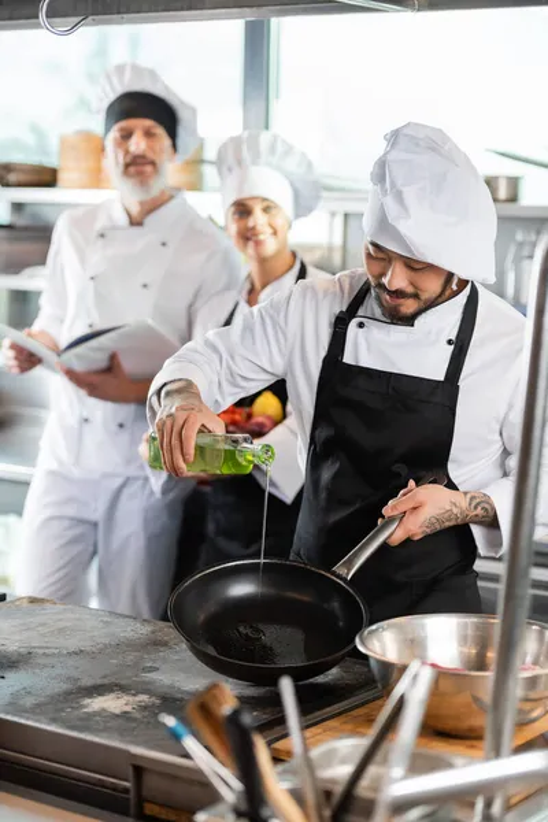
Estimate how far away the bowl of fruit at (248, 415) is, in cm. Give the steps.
Endpoints: (226, 430), (283, 404)
Physical span ~ 18.3 cm
Span in the image = sqrt((283 - 226)**2 + (430 - 404)**2) = 63 px
Focal length ~ 1250 px
Distance = focal length * physical span / span in the image = 1250 * 18.3 / 63 = 363.1 cm
